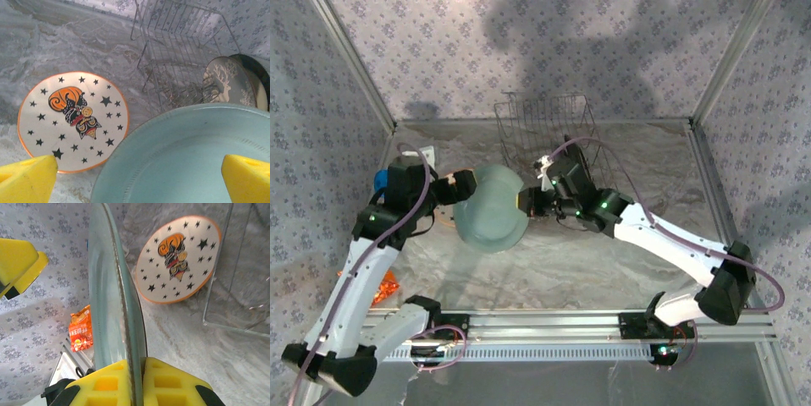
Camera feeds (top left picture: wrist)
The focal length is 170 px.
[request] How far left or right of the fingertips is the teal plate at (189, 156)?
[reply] 1.9 inches to the right
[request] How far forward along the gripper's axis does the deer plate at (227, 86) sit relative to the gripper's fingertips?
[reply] 11.8 inches
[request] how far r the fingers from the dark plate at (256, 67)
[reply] 14.1 inches
